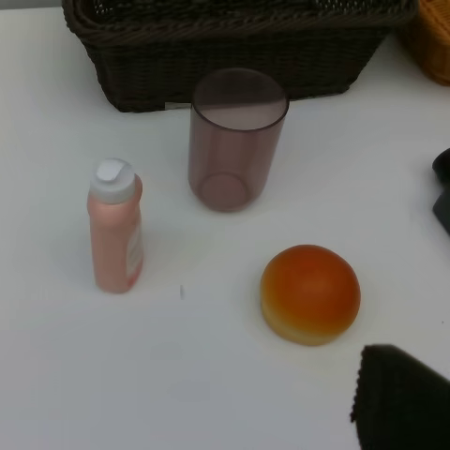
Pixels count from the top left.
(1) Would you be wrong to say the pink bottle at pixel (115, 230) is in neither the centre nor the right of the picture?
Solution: no
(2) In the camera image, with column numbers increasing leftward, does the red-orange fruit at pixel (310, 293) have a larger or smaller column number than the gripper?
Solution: smaller
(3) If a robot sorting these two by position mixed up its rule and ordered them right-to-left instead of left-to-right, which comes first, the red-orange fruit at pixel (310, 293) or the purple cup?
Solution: the red-orange fruit
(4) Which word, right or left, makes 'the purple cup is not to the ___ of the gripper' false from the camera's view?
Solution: right
